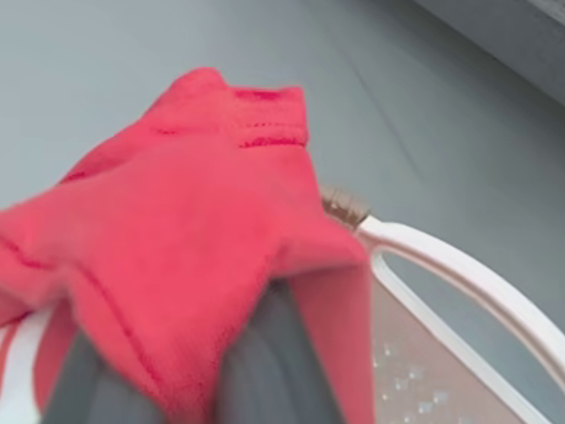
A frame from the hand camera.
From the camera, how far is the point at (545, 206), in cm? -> Approx. 46.7 cm.
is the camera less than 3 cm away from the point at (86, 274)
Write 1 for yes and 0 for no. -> 0
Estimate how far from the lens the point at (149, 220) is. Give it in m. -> Approx. 0.081 m.
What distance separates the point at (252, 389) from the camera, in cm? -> Approx. 6.5 cm.
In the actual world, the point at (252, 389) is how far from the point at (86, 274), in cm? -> Approx. 2.2 cm.
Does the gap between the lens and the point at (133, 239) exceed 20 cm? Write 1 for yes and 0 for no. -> 0
